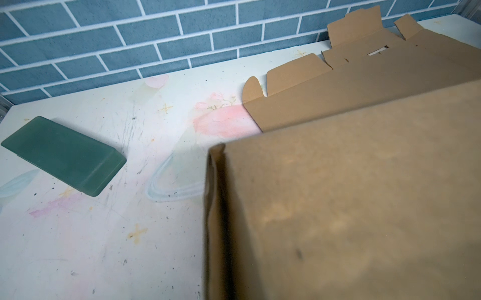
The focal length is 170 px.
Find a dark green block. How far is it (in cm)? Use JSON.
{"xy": [72, 156], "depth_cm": 24.8}
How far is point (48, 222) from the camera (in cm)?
22.8
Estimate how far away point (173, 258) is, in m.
0.195
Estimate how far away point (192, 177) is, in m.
0.247
